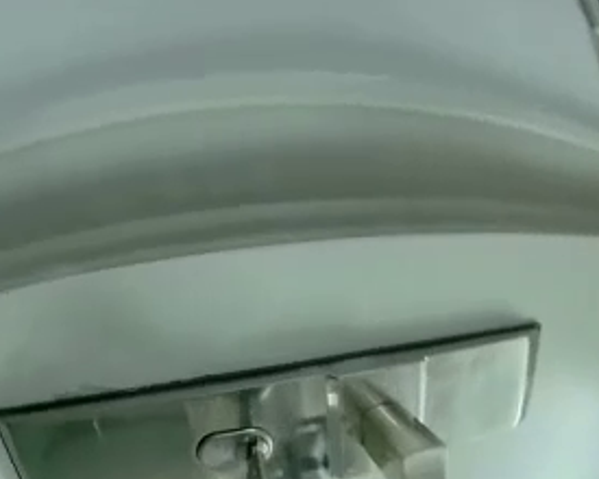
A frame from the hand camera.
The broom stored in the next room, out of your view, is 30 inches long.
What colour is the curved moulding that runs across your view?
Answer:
The curved moulding is a greenish grey.
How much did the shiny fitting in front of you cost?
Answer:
Can't tell from the photo
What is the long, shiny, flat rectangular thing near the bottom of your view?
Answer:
A metal plate
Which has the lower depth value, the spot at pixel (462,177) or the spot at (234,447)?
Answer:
the spot at (234,447)
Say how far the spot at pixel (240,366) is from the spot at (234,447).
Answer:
4.3cm
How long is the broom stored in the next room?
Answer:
30 inches
